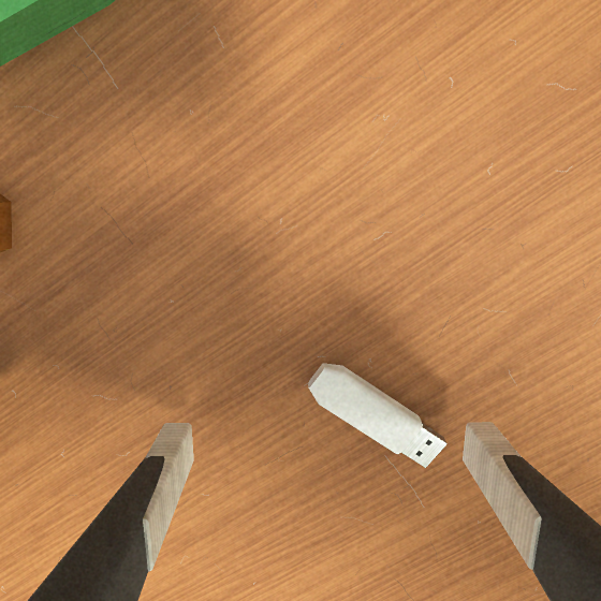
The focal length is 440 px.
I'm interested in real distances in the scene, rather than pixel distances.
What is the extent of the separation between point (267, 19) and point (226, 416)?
0.127 metres

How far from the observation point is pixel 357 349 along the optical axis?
150 mm

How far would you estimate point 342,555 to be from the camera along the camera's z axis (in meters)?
0.172

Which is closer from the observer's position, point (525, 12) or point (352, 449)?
point (525, 12)

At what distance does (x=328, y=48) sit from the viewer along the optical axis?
0.126m

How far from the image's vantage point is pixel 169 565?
0.175 metres

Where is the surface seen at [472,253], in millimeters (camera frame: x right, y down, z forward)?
(55, -15, 141)

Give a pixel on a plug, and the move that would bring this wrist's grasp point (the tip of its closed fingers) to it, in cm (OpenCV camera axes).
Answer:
(375, 413), offset (1.6, -0.6, 1.2)

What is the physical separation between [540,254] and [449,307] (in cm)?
3.3

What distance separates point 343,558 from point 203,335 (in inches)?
4.16

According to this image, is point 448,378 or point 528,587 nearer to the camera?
point 448,378

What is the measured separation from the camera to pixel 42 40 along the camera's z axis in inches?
4.91

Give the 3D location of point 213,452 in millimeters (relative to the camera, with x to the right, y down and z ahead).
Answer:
(-32, 56, 161)

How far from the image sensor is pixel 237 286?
0.473ft

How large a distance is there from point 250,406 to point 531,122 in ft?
0.419

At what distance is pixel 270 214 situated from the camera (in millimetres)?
138

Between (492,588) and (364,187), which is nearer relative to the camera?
(364,187)

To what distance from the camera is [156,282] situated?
144 mm
